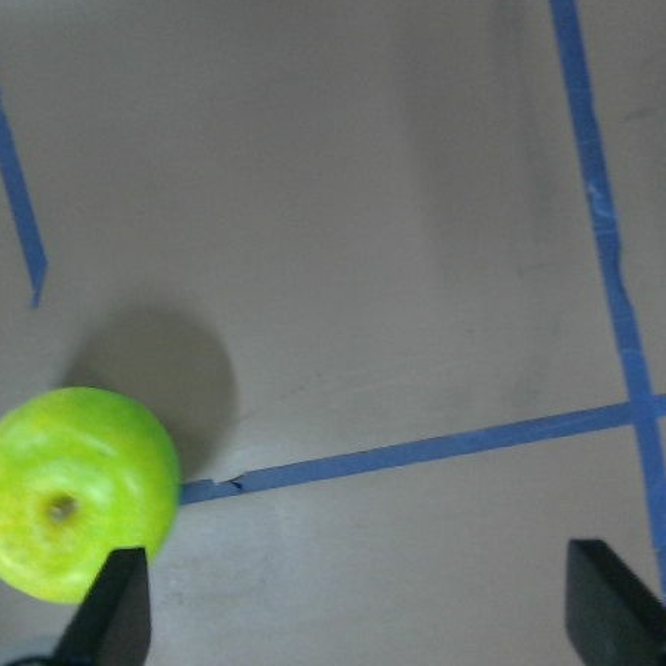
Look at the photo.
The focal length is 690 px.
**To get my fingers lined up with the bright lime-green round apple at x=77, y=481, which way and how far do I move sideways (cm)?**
10.2 to the left

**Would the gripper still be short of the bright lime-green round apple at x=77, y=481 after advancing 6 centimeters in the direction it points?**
yes

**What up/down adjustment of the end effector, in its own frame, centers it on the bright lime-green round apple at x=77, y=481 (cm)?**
2.3 down

